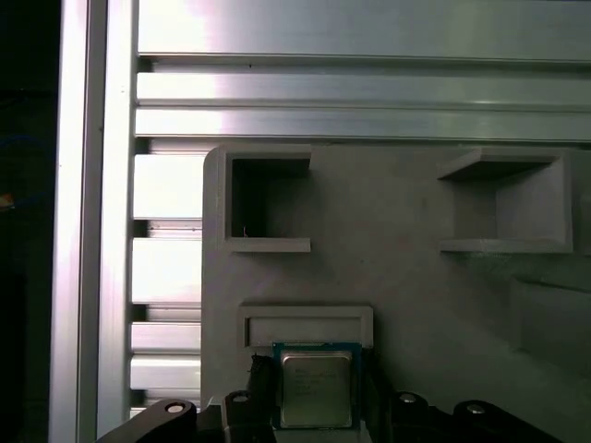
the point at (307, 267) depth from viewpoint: 167 mm
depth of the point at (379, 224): 169 mm
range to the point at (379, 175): 170 mm
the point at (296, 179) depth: 169 mm
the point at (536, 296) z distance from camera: 154 mm
